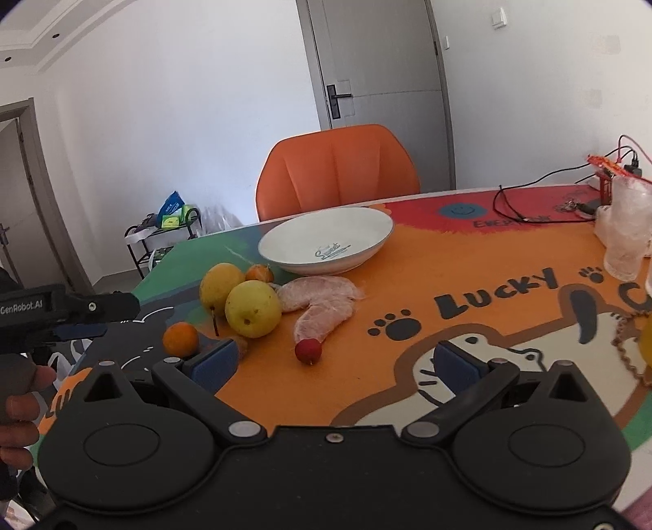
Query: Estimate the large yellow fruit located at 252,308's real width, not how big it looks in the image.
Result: Approx. 5.7 centimetres.
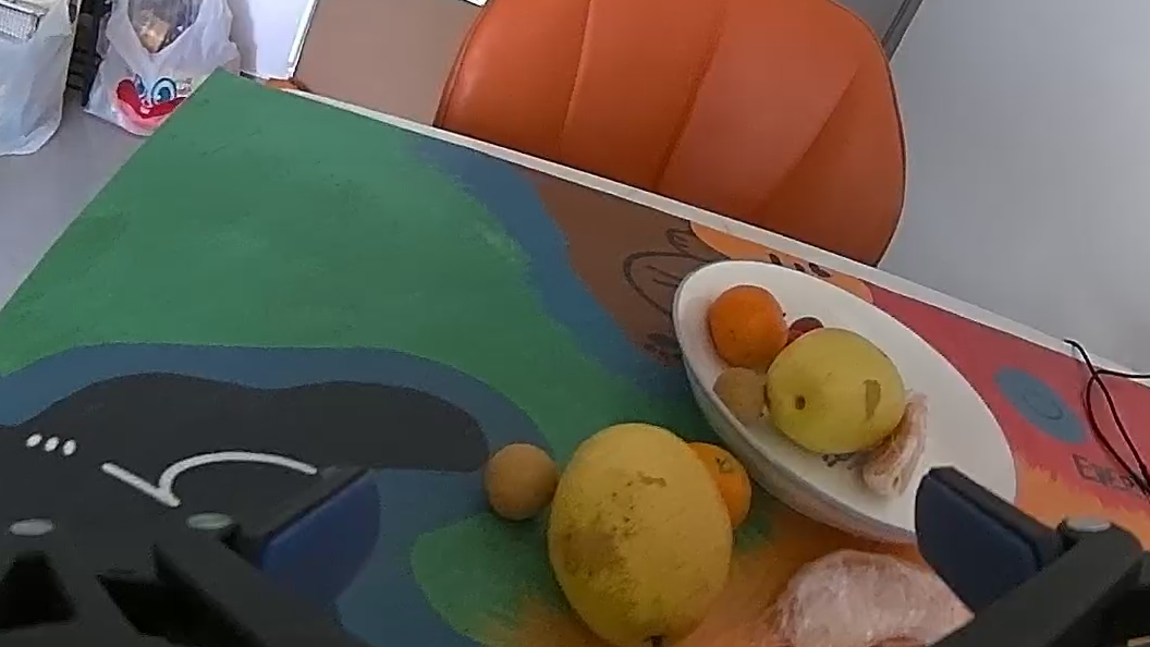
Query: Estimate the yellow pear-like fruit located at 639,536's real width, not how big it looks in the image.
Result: Approx. 5.9 centimetres.
